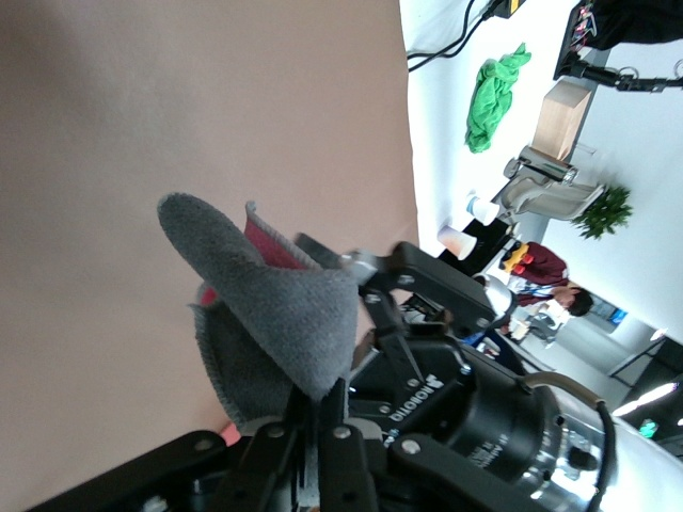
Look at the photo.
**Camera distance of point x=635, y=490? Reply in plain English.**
It's roughly 0.213 metres from the lens.

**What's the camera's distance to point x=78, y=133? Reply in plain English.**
Looks like 0.369 metres.

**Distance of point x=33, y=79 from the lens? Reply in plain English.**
Close to 0.326 metres.

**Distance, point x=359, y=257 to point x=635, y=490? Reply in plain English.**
Approximately 0.188 metres.

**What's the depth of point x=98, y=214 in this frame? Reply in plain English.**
Around 0.422 metres.

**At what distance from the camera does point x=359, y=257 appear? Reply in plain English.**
Roughly 0.205 metres from the viewpoint.

